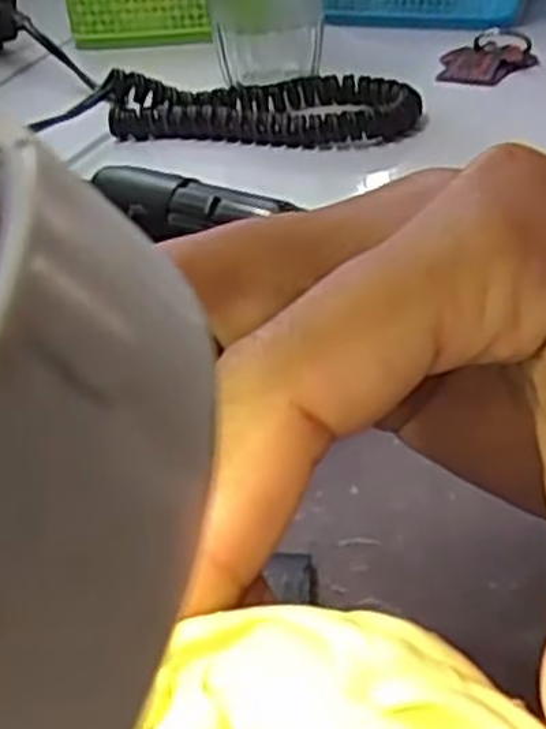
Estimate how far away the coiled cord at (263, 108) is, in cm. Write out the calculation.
Opposite edges: (111, 106), (423, 114)
Physical span ≈ 14.9 cm
Apparent span = √((423 − 111)² + (114 − 106)²) = 312 px
Focal length ≈ 950 px
Depth = focal length × physical span ÷ apparent span = 950 × 14.9 ÷ 312 = 45.4 cm
